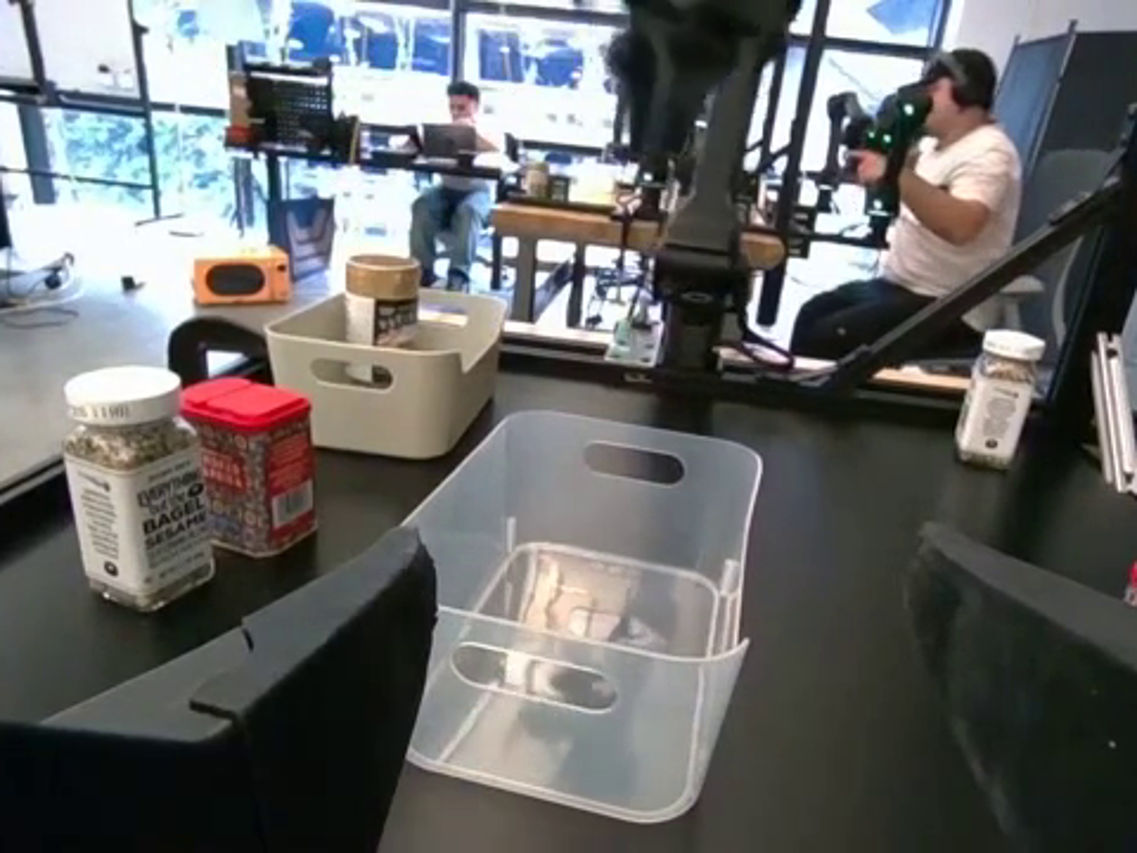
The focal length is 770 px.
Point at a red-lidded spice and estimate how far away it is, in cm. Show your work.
Pixel: (247, 415)
Edge pixels: (243, 380), (258, 554)
Apparent size = sqrt((258 - 243)^2 + (554 - 380)^2) = 175 px
Real size: about 10.0 cm
Depth = focal length * real size / apparent size = 770 * 10.0 / 175 = 44.0 cm
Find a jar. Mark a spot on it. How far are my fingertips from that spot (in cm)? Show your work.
Where the fingertips would meet: pixel (670, 568), depth: about 11.0 cm
Jar: pixel (131, 441), depth: about 35.2 cm
Forward = object depth - fingertip depth = 35.2 - 11.0 = 24.2 cm
Right of the fingertips: about -22.7 cm
Down from the fingertips: about -1.6 cm
Total distance = sqrt(forward^2 + right^2 + down^2) = sqrt(24.2^2 + (-22.7)^2 + (-1.6)^2) = 33.2 cm
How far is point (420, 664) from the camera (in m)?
0.096
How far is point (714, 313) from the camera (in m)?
0.736
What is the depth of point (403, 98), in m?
3.378
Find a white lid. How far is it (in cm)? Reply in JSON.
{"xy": [114, 394], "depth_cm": 34.8}
